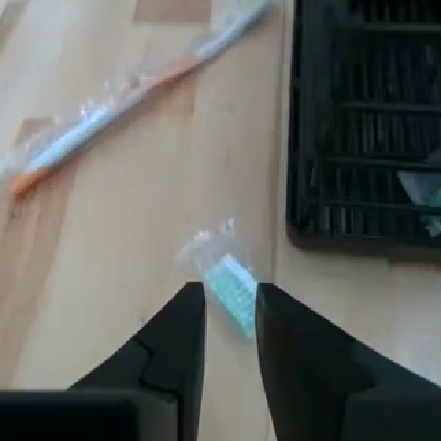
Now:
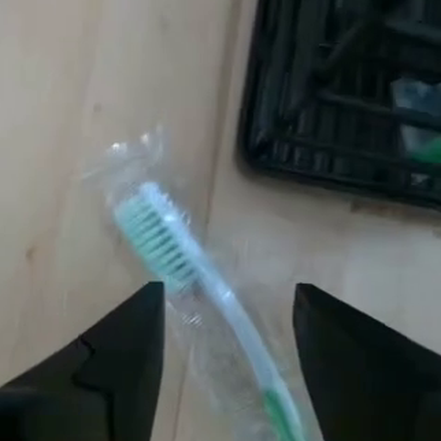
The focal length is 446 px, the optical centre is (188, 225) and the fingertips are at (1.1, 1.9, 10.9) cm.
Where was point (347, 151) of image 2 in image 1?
[369, 205]
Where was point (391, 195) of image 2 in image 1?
[415, 244]
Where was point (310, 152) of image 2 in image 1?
[344, 220]
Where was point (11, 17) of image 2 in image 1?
[128, 166]
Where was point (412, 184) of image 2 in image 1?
[433, 234]
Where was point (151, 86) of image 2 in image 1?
[222, 194]
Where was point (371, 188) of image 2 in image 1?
[398, 239]
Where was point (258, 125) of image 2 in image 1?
[300, 203]
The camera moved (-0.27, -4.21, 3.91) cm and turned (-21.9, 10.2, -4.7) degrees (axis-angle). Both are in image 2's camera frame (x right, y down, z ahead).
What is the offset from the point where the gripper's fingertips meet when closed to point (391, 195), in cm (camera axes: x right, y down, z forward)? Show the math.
Match in image 1: (415, 244)
Lens distortion: small
Without the rotation = (415, 244) rotated by (21.9, -10.2, 4.7) degrees = (335, 88)
Shift in y = 88 - 195 = -107 px
Pixels from centre = 88 - 225 = -137 px
Depth = (focal length * move down - pixels from centre * move ahead) / shift = (446 * (-4.21) - (-137) * 3.91) / (-107) = (-1877.66 - (-535.67)) / (-107) = -1341.99 / (-107) = 12.5 cm
Right of the camera = (x - centre x) * depth / focal length = (391 - 188) * 12.5 / 446 = 5.7 cm
Down from the camera = (y - centre y) * depth / focal length = (195 - 225) * 12.5 / 446 = -0.8 cm
From the fingertips = (right, down, depth) - fingertips = (5.7, -0.8, 12.5) - (1.1, 1.9, 10.9) = (4.6, -2.7, 1.6) cm
Between the fingers? no
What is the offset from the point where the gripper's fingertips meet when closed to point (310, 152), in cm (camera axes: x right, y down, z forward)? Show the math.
Match in image 1: (344, 220)
Lens distortion: small
Without the rotation = (344, 220) rotated by (21.9, -10.2, 4.7) degrees = (274, 55)
Shift in y = 55 - 152 = -97 px
Pixels from centre = 55 - 225 = -170 px
Depth = (focal length * move down - pixels from centre * move ahead) / shift = (446 * (-4.21) - (-170) * 3.91) / (-97) = (-1877.66 - (-664.7)) / (-97) = -1212.96 / (-97) = 12.5 cm
Right of the camera = (x - centre x) * depth / focal length = (310 - 188) * 12.5 / 446 = 3.4 cm
Down from the camera = (y - centre y) * depth / focal length = (152 - 225) * 12.5 / 446 = -2.0 cm
From the fingertips = (right, down, depth) - fingertips = (3.4, -2.0, 12.5) - (1.1, 1.9, 10.9) = (2.3, -3.9, 1.6) cm
Between the fingers? no
